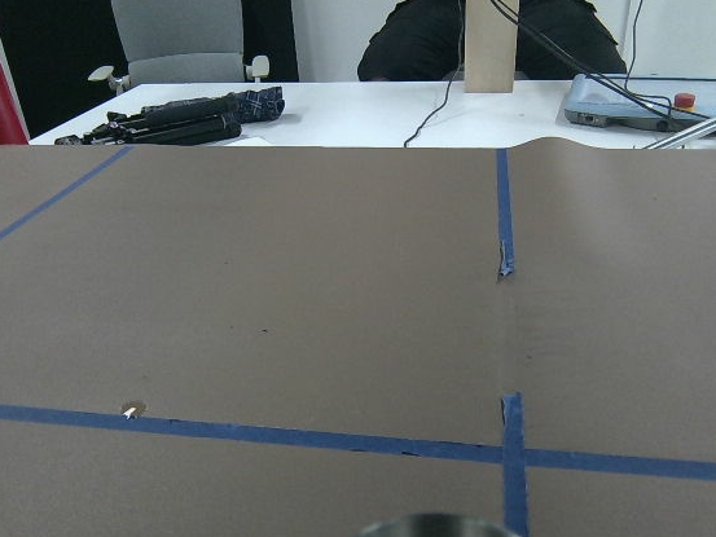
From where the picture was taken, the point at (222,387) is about 32 cm away.
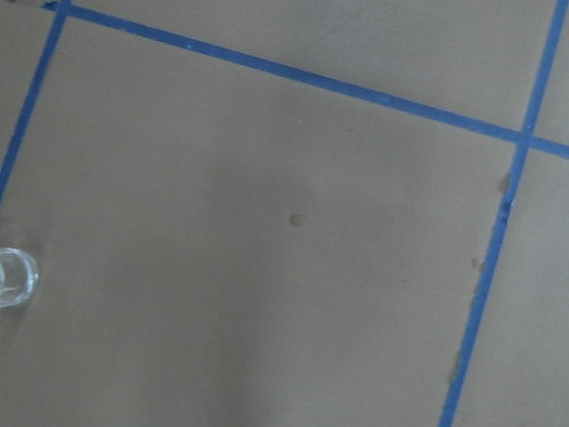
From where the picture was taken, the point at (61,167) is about 41 cm away.
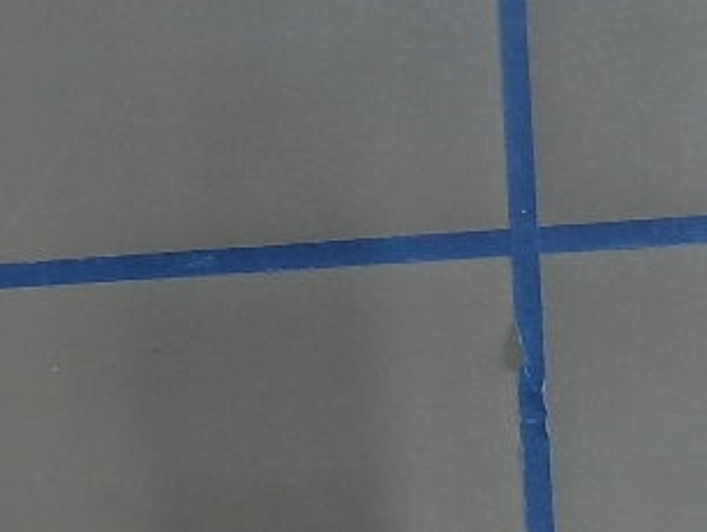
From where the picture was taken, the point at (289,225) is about 41 cm away.
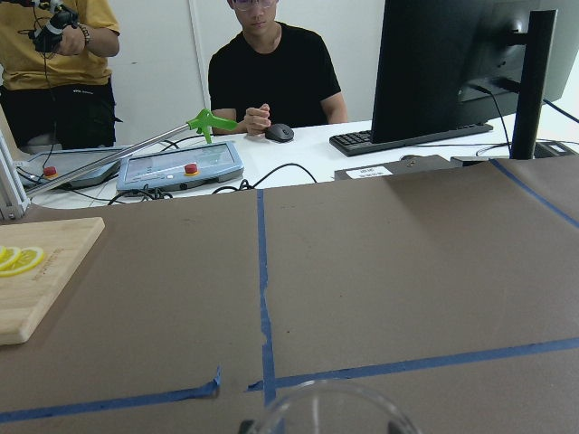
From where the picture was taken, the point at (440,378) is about 34 cm away.
